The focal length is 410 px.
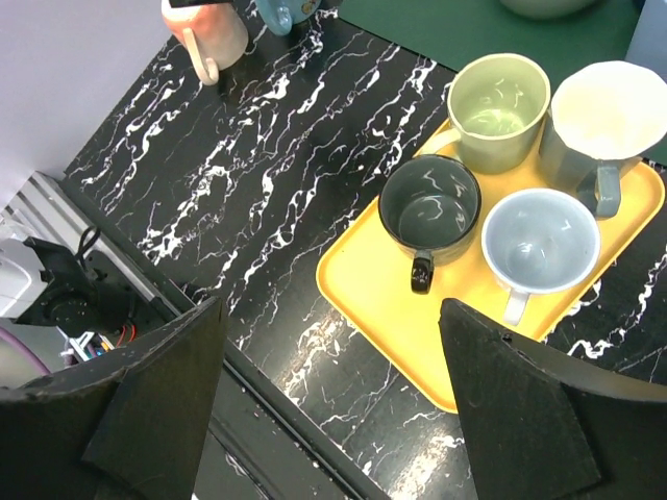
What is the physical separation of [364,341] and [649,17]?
0.38 meters

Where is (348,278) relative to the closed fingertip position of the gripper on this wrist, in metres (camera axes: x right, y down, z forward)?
(0.014, 0.007, 0.303)

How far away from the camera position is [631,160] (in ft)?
1.01

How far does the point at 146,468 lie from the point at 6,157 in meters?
0.71

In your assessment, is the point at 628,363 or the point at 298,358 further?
the point at 298,358

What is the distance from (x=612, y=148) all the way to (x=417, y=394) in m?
0.27

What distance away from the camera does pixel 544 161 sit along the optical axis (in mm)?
377

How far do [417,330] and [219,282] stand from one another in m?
0.25

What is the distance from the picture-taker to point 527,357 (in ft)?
0.29

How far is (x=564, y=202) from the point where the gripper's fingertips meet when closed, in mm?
257

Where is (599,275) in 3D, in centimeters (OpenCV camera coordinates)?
(24.4, 2.0, 37.7)

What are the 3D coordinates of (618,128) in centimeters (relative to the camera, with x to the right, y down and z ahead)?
(21.2, -9.5, 30.4)

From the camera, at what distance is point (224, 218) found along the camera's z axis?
20.58 inches

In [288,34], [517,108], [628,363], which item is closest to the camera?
[628,363]

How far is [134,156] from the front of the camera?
1.950 feet

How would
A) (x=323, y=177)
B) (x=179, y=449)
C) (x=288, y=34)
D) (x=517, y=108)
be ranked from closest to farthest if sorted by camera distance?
(x=179, y=449)
(x=517, y=108)
(x=323, y=177)
(x=288, y=34)

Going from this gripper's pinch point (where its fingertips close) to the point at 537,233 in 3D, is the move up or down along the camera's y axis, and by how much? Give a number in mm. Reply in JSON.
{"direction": "up", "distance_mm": 38}

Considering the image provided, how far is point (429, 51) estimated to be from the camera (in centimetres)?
49.4

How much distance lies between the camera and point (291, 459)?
1.390ft

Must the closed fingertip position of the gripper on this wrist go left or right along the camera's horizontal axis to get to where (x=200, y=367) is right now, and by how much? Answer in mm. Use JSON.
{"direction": "left", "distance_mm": 39}

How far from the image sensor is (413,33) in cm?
50.8

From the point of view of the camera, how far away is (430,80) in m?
0.49

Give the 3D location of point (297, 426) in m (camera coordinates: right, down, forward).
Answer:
(-0.043, 0.183, 0.433)

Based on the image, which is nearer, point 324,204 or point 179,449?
point 179,449

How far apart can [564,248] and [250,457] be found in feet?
1.23

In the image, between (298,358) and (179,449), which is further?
(298,358)

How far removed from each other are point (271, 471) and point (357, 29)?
546mm
